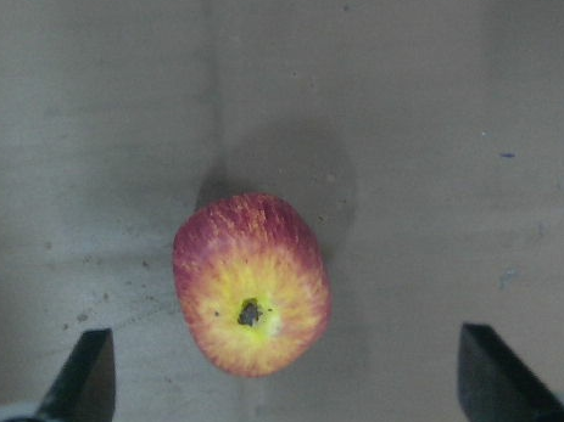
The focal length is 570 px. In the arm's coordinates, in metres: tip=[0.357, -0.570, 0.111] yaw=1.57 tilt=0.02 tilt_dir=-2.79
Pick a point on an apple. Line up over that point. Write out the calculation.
Apple: at (251, 277)
Going straight down, the gripper lands at: (275, 283)
Error right in the image ≈ -0.009 m
Error up in the image ≈ 0.002 m
Image right, in the arm's axes = (cos(yaw), sin(yaw)) = (cos(1.57), sin(1.57)) = (0.001, 1.000)
Image up, in the arm's axes = (-sin(yaw), cos(yaw)) = (-1.000, 0.001)
Move = error right × image right + error up × image up = -0.009 × (0.001, 1.000) + 0.002 × (-1.000, 0.001) = (-0.002, -0.009) m
New position = tip + move = (0.357, -0.570) + (-0.002, -0.009) = (0.355, -0.579) m
Distance to move = √((-0.002)² + (-0.009)²) = 0.009 m
Lined up before the move (within 0.02 m)? 0.009 < 0.02, so yes
